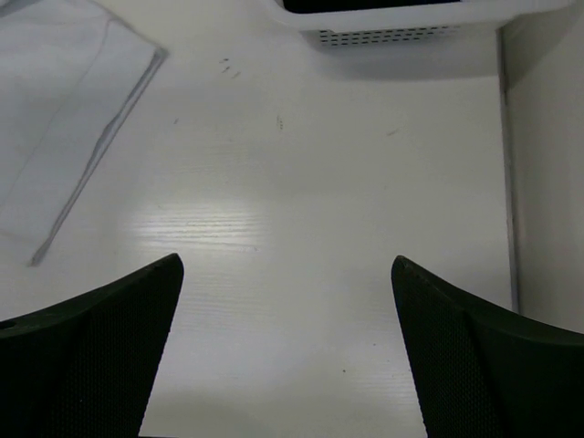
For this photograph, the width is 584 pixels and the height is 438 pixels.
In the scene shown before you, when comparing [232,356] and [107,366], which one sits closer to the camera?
[107,366]

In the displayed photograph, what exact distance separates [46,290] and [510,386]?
0.466 meters

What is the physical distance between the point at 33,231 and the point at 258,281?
26.7cm

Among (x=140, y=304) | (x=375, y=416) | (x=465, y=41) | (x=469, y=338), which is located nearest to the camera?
(x=469, y=338)

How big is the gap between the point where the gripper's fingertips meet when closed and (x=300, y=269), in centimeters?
22.8

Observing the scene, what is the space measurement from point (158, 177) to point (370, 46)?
27.3 centimetres

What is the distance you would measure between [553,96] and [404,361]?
0.291m

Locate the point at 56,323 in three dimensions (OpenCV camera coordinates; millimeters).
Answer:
(-53, 23, 77)

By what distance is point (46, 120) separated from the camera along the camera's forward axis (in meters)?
0.414

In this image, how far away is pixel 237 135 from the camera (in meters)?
0.392

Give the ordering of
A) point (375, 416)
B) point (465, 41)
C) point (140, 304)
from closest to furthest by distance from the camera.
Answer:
1. point (140, 304)
2. point (375, 416)
3. point (465, 41)

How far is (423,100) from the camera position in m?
0.378

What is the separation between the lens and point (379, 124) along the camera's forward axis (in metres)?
0.379

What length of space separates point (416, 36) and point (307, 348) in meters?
0.337

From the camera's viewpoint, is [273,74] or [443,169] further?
[273,74]

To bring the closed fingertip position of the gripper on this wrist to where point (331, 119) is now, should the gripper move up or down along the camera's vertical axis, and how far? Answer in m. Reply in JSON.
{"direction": "up", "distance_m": 0.124}

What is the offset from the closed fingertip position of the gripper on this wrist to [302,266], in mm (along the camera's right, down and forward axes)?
(8, 33, 225)

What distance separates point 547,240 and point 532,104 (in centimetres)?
13.9

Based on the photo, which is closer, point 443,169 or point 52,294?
point 443,169

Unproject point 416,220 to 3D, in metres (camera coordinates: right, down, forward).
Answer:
(0.120, 0.004, 0.368)

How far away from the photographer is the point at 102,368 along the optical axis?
3.51 inches

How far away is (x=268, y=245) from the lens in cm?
37.9

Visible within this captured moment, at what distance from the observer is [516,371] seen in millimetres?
63

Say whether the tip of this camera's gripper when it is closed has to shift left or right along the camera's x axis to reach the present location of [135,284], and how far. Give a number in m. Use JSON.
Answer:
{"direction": "left", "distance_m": 0.044}

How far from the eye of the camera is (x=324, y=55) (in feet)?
1.283

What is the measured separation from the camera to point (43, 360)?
0.226 feet

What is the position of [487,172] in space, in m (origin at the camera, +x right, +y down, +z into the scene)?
(0.193, -0.045, 0.365)
